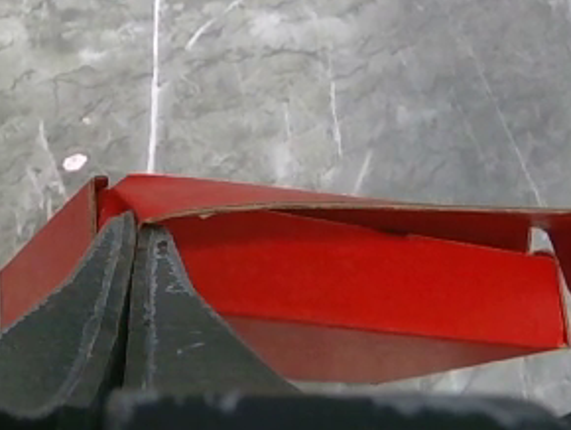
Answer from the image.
- the point at (40, 139) depth: 0.232 m
- estimated 3D distance, the point at (296, 239) to the point at (140, 334): 0.086 m
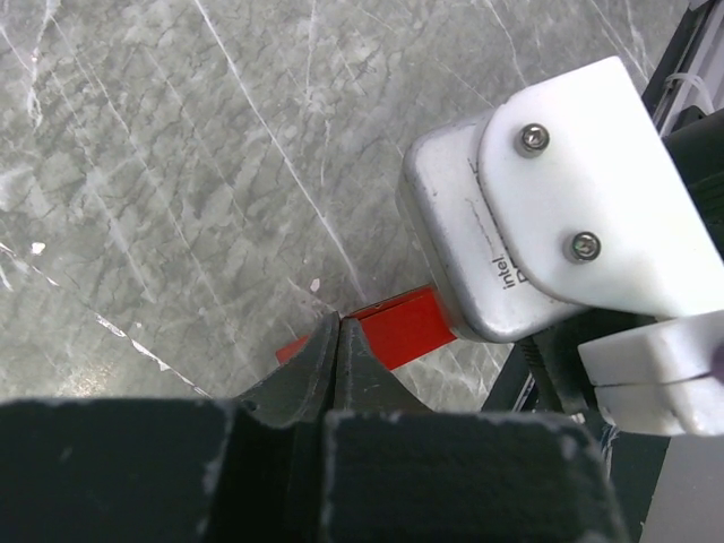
- the point at (249, 120) depth: 0.271 m
- estimated 3D distance, the point at (681, 442) to the point at (613, 398): 0.358 m
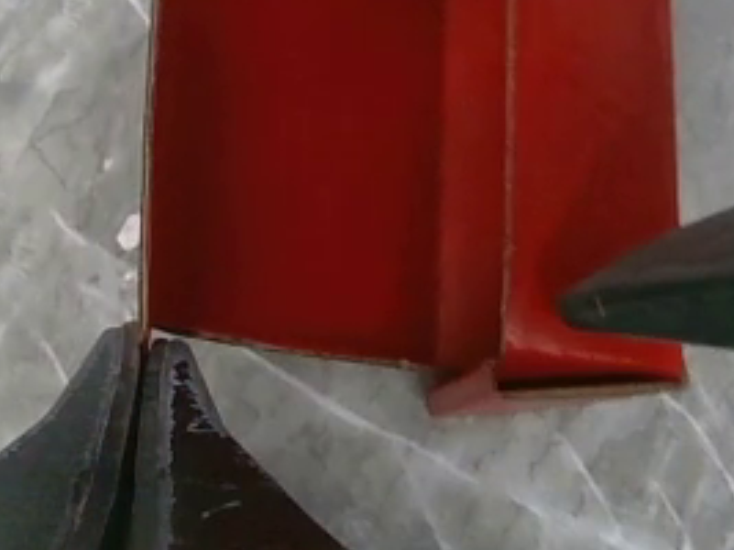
- the point at (397, 224) depth: 0.208 m
- estimated 3D distance, the point at (202, 422) to the point at (443, 303): 0.109 m
